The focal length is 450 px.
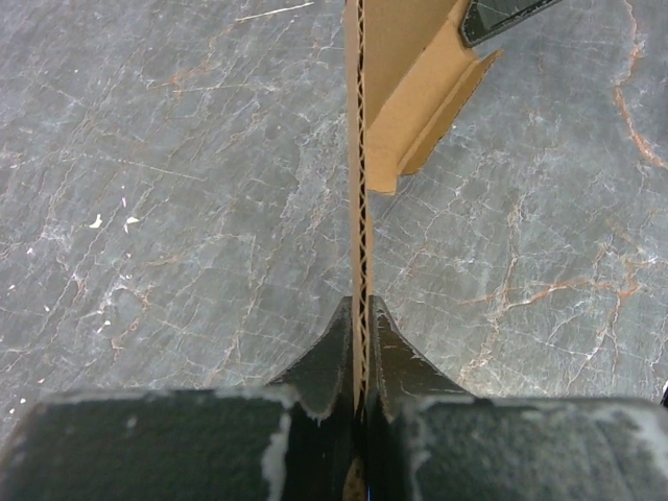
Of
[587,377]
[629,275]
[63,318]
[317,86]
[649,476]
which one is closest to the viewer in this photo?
[649,476]

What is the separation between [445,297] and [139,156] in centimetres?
24.4

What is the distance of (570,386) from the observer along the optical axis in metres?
0.239

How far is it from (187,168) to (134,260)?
2.96 inches

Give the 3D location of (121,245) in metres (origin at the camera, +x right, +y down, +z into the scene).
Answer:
(-0.141, -0.003, 0.312)

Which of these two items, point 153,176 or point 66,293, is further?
point 153,176

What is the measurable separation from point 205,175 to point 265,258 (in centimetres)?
8.2

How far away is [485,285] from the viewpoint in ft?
0.882

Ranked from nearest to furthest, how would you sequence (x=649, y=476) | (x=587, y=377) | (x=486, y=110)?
(x=649, y=476) < (x=587, y=377) < (x=486, y=110)

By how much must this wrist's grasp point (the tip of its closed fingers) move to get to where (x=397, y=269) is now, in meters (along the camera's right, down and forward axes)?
(0.030, -0.007, 0.131)

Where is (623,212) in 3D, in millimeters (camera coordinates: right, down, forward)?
(188, -25, 277)

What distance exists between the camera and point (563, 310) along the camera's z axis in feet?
0.841

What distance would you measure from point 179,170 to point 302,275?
0.412 feet

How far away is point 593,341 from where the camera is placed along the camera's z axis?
0.247m

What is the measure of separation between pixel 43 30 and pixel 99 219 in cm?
21.9

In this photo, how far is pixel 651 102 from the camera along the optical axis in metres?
0.310

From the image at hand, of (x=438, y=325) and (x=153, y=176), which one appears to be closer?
(x=438, y=325)

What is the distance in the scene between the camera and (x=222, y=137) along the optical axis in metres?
0.341

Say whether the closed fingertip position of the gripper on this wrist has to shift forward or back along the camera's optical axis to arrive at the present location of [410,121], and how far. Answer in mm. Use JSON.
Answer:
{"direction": "forward", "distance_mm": 80}

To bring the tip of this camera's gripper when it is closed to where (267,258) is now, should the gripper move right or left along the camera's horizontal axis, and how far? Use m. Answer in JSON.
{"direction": "left", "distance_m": 0.052}

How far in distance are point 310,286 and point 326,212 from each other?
0.174ft

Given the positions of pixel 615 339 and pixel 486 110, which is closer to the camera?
pixel 615 339

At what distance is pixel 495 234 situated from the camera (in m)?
0.282

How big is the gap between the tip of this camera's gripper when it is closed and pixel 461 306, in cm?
13.5

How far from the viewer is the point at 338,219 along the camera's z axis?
0.300 meters

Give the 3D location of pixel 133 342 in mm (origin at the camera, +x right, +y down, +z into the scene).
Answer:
(-121, 56, 282)

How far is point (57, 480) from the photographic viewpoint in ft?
0.103
